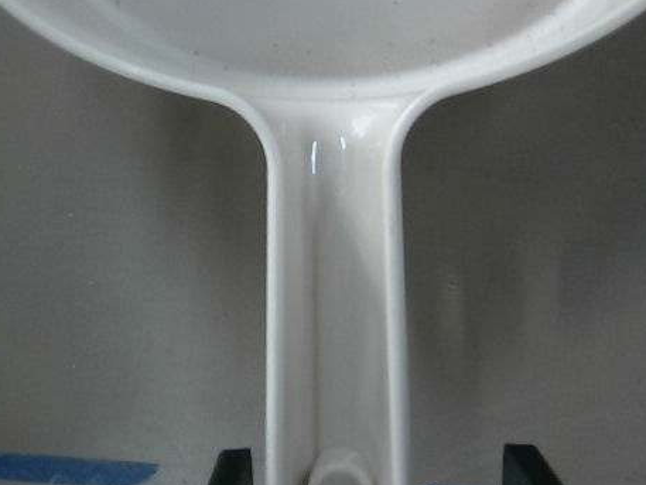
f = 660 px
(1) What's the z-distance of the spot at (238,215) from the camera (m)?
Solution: 0.217 m.
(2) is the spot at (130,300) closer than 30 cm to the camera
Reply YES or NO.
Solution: YES.
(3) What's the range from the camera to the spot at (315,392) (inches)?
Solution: 5.7 in.
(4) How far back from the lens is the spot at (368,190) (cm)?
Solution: 14.8 cm.
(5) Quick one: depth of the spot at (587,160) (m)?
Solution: 0.208 m.
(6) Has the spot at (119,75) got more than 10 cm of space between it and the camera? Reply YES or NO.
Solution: YES.
